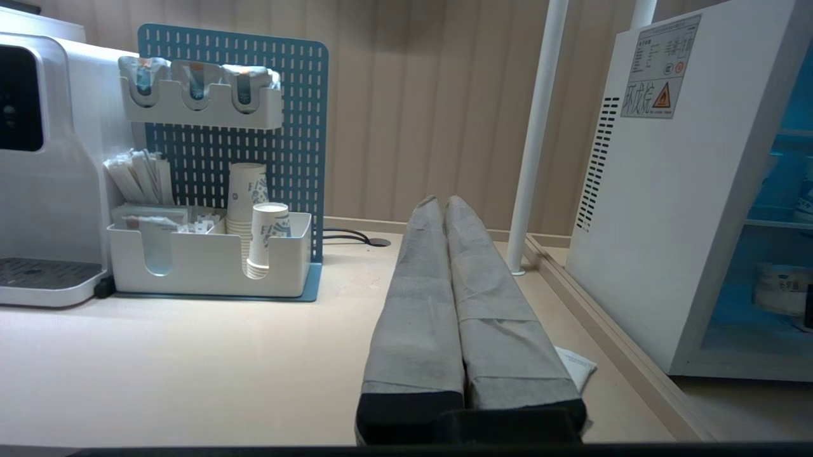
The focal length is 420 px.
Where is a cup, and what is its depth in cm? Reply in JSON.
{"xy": [269, 221], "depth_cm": 61.8}
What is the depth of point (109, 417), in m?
0.398
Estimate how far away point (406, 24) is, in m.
0.891
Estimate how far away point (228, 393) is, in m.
0.443
